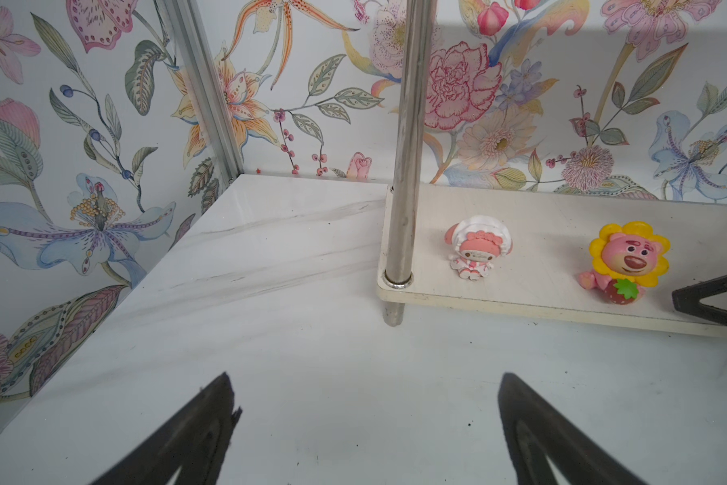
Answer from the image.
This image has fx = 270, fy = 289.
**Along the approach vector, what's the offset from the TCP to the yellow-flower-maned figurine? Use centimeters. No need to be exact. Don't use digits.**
Fourteen centimetres

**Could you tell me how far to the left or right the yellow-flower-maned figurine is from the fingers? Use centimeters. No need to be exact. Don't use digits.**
Right twenty-three centimetres

